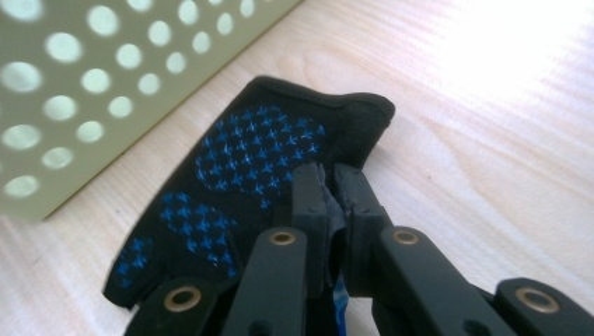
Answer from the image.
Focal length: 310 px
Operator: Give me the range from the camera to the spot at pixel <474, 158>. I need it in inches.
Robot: about 4.9 inches
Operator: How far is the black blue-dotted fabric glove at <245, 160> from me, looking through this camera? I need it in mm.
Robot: about 109 millimetres
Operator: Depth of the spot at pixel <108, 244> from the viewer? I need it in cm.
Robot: about 12.3 centimetres
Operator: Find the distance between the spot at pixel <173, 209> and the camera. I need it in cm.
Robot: about 9.9 centimetres
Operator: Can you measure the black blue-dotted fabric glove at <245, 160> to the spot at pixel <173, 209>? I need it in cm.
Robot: about 2.9 centimetres
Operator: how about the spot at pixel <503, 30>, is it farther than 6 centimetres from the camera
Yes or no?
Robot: yes
